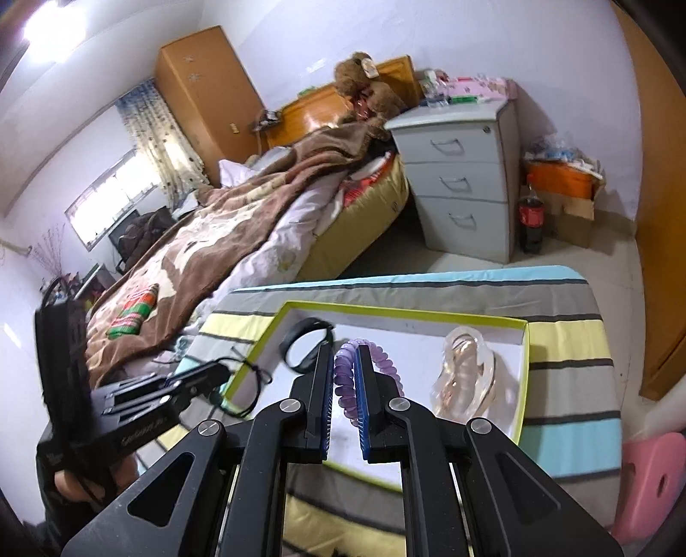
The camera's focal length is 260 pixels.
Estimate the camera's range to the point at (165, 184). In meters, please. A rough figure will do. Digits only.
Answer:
2.07
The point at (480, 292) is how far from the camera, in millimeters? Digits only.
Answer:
260
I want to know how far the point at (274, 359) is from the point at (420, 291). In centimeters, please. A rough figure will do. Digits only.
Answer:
19
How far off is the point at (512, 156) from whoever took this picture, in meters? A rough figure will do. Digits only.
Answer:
0.69
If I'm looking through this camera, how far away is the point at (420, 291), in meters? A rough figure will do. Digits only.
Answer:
0.30
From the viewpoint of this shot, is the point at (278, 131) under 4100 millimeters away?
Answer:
Yes.
